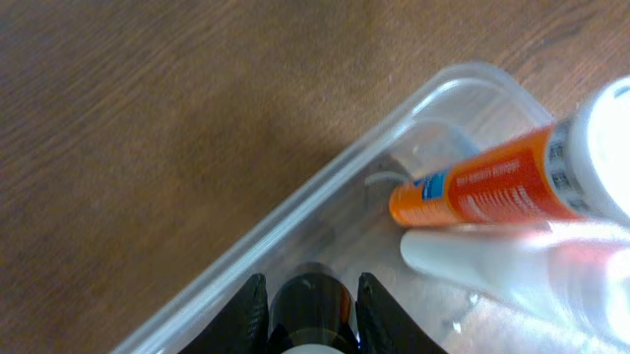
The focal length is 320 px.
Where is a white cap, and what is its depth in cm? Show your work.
Pixel: (598, 143)
Endpoints: (598, 92), (598, 213)
Size in the image = 213 - 92 = 121 px
Physical size ≈ 2.6 cm
Depth = focal length × physical size / size in the image = 320 × 2.6 / 121 = 6.9 cm
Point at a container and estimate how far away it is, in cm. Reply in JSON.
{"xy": [331, 226], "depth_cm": 20.2}
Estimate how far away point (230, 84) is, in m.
0.21
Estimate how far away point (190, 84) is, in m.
0.21
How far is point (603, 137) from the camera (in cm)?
6.6
